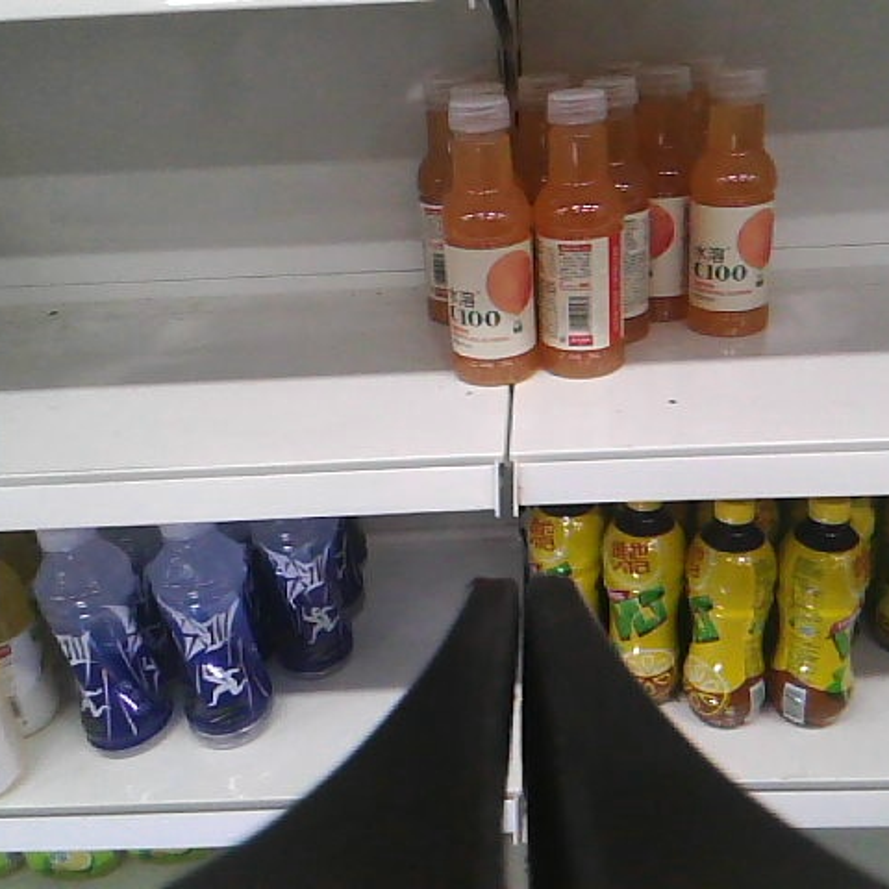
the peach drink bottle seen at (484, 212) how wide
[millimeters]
roughly 58 mm
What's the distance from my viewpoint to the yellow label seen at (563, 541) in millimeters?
roughly 744 mm
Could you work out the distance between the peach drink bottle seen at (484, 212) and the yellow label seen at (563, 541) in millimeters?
roughly 278 mm
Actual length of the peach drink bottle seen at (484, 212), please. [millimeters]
roughly 197 mm
